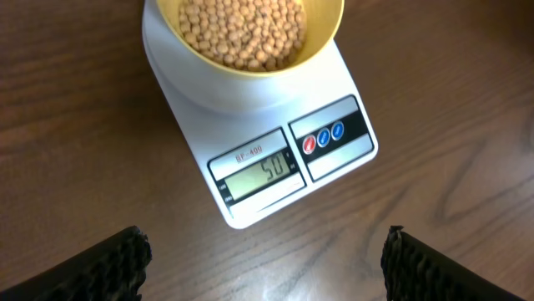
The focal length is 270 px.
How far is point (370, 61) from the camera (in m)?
0.27
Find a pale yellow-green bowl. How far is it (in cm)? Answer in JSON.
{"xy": [325, 25], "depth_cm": 18.9}
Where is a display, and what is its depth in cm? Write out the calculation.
Pixel: (269, 170)
Edges: (228, 190), (285, 161)
Size in the image = sqrt((285 - 228)**2 + (190 - 161)**2) = 64 px
True size ~ 5.2 cm
Depth = focal length * true size / size in the image = 270 * 5.2 / 64 = 21.9 cm
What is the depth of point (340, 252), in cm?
25.0
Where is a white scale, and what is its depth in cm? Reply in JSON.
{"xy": [277, 146], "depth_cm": 22.6}
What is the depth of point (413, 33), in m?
0.29
